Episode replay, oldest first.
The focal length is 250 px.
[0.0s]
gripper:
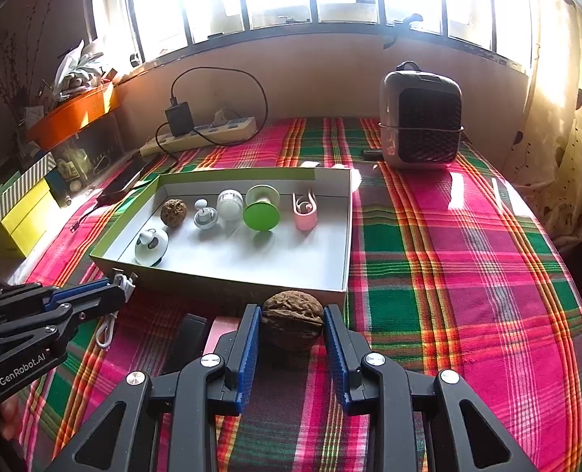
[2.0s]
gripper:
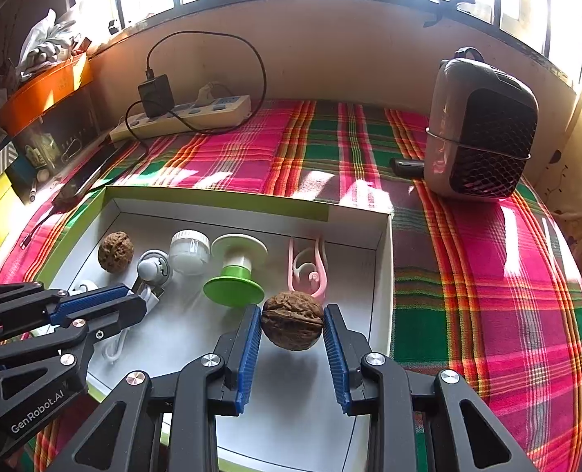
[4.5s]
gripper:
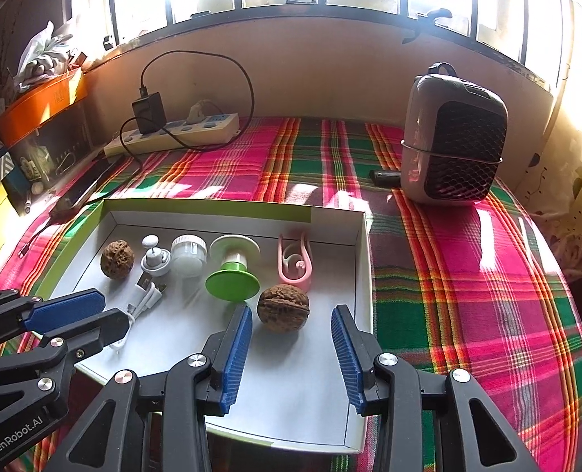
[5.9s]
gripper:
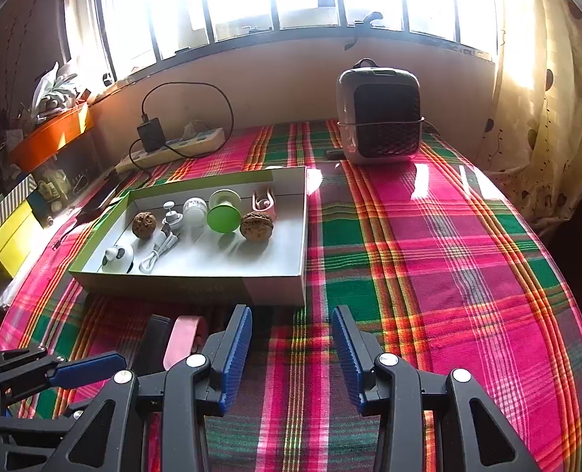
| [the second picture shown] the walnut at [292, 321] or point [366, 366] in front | Point [366, 366]. |
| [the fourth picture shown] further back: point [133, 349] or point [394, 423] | Point [133, 349]. |
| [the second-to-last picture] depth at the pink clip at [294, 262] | 16.4 cm. |
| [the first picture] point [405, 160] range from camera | 28.6 cm. |
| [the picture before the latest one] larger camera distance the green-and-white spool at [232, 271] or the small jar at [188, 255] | The small jar. |
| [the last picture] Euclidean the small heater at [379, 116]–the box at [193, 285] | 27.4 cm. |
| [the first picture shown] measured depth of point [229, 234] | 24.0 cm. |
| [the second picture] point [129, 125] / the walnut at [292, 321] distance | 42.6 cm. |
